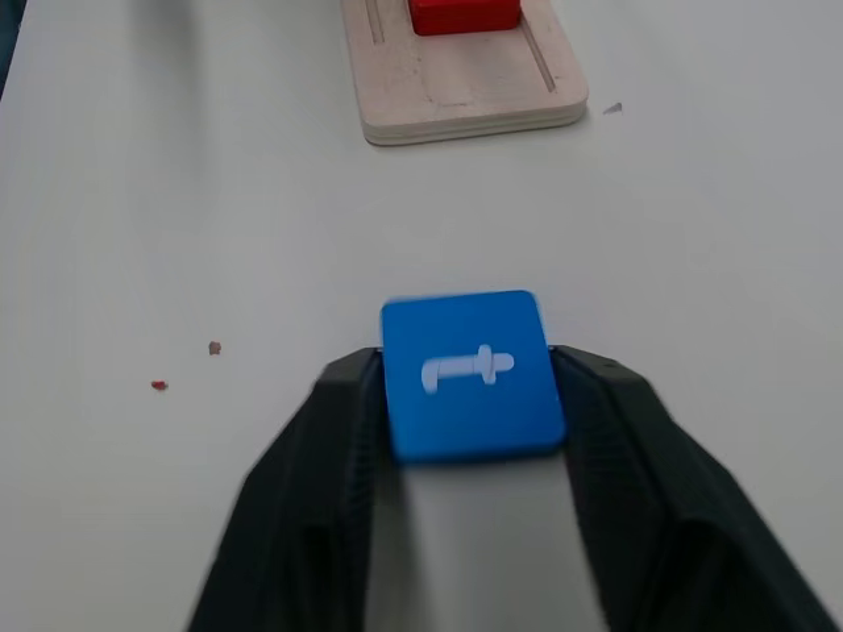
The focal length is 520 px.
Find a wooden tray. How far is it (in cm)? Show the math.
Pixel: (476, 84)
Endpoints: (355, 74), (571, 48)
Apparent size = sqrt((571 - 355)**2 + (74 - 48)**2) = 218 px
Real size ~ 6.2 cm
Depth = focal length * real size / apparent size = 520 * 6.2 / 218 = 14.8 cm
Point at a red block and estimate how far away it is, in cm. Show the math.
Pixel: (445, 23)
Endpoints: (411, 17), (519, 17)
Apparent size = 519 - 411 = 108 px
Real size ~ 3.2 cm
Depth = focal length * real size / apparent size = 520 * 3.2 / 108 = 15.4 cm
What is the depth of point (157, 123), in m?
0.138
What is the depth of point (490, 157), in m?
0.136
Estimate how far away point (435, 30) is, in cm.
14.9
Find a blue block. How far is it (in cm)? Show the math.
Pixel: (472, 394)
Endpoints: (387, 384), (552, 370)
Apparent size = sqrt((552 - 387)**2 + (384 - 370)**2) = 166 px
Real size ~ 2.9 cm
Depth = focal length * real size / apparent size = 520 * 2.9 / 166 = 9.1 cm
